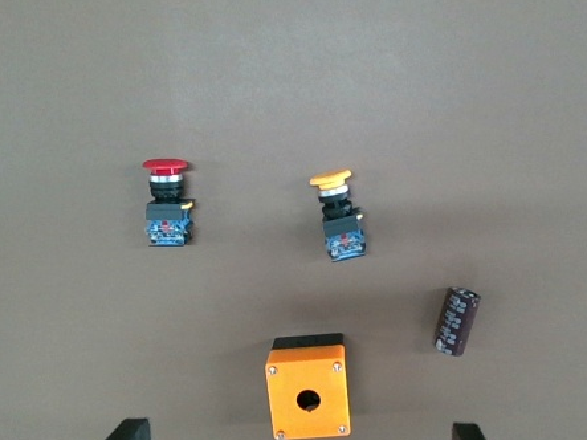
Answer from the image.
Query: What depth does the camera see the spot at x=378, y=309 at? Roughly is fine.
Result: I'd say 0.50 m.
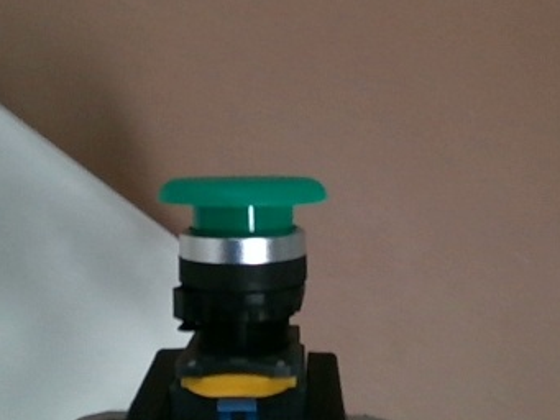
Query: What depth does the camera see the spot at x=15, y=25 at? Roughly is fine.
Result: I'd say 0.37 m.
